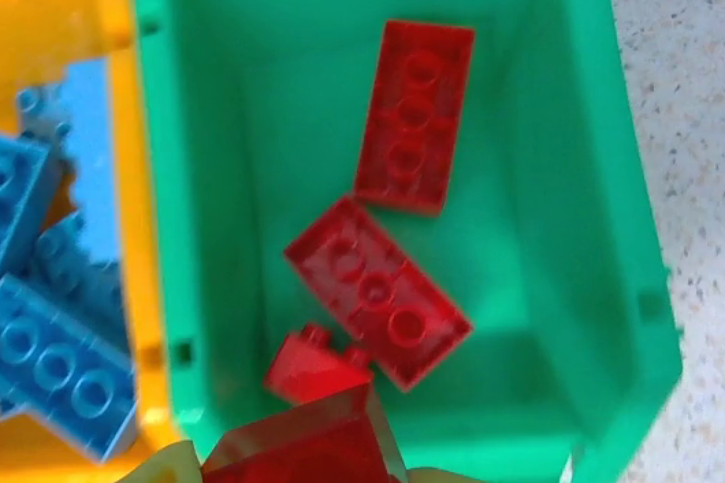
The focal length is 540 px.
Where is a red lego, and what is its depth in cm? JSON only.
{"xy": [406, 159], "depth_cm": 18.8}
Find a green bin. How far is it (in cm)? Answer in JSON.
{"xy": [260, 44], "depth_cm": 20.1}
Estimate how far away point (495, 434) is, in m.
0.159
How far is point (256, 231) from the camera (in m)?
0.207
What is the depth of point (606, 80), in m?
0.126
